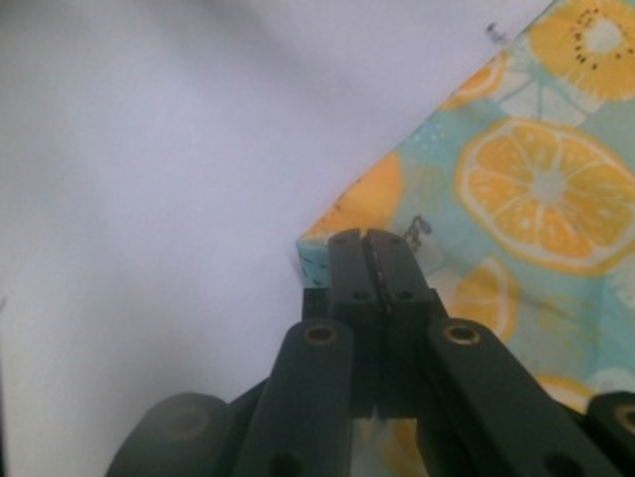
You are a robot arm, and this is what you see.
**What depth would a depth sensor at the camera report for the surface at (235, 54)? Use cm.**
about 17.1 centimetres

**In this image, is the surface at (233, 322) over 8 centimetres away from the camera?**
yes

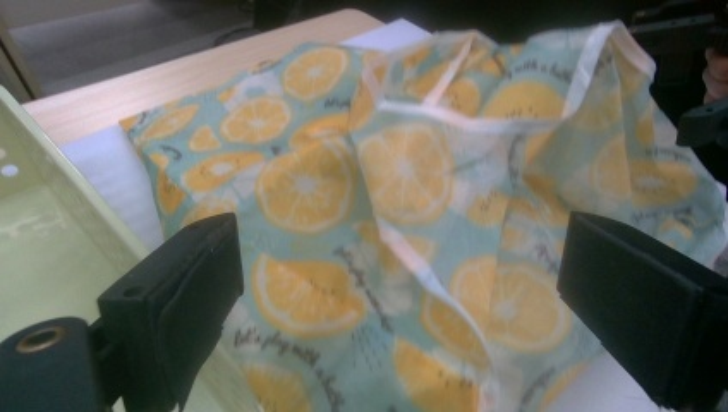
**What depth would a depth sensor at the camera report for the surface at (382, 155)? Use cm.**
about 19.8 centimetres

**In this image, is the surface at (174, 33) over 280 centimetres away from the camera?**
no

